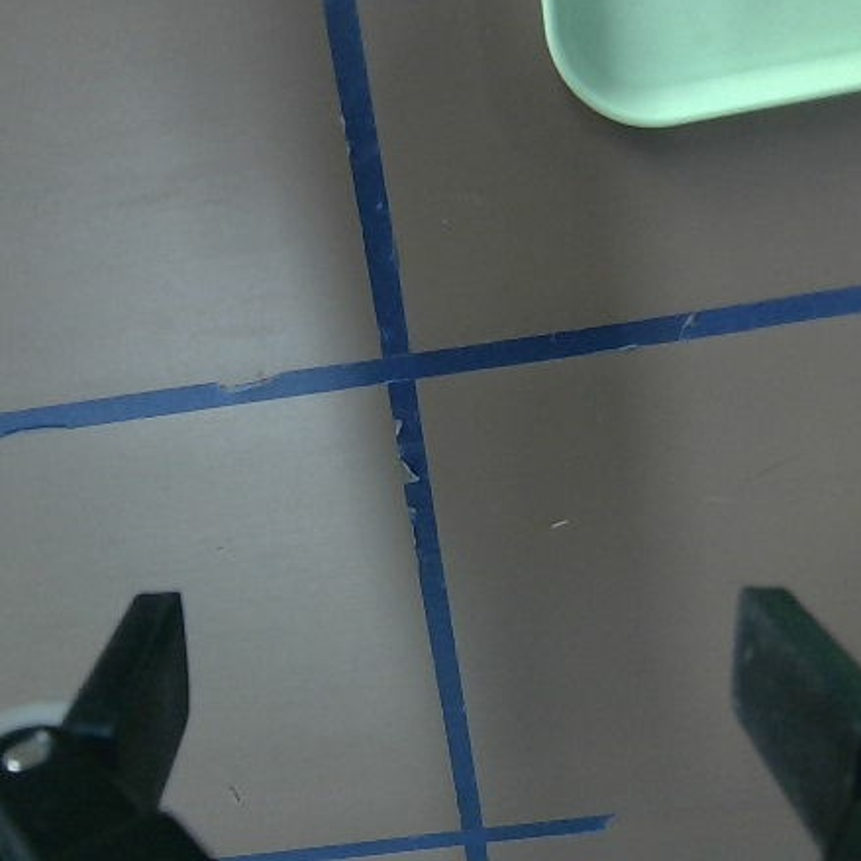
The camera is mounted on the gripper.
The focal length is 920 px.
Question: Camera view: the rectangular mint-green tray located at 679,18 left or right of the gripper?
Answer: right

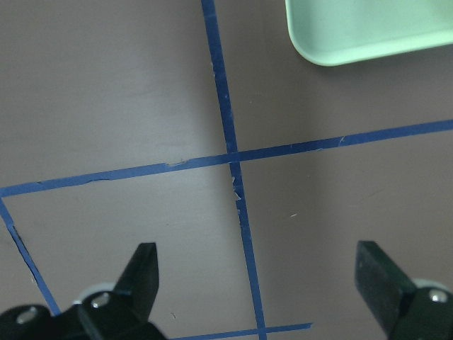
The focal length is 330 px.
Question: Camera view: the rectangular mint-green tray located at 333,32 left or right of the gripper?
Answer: right

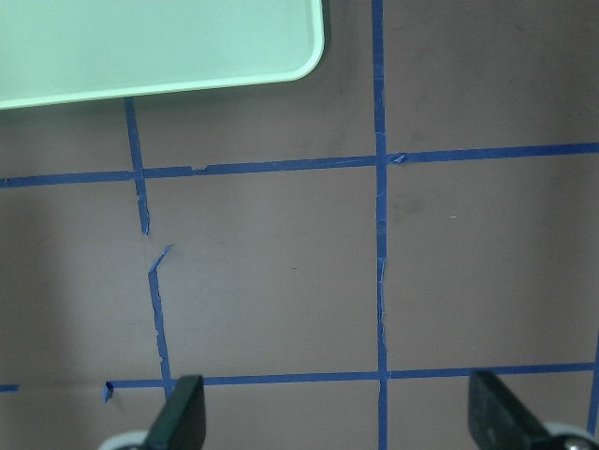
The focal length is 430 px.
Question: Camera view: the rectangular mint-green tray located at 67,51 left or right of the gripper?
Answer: left

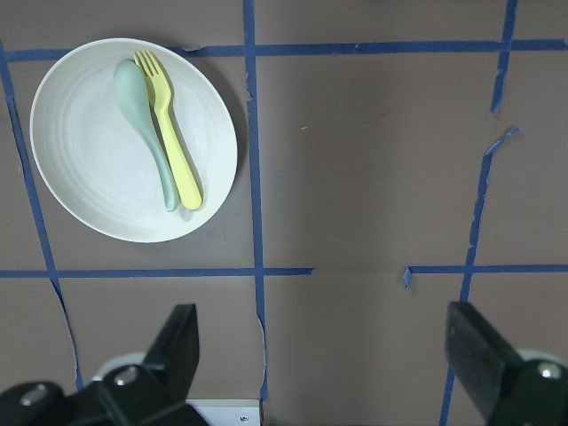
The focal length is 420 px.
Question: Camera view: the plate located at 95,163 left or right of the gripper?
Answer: left

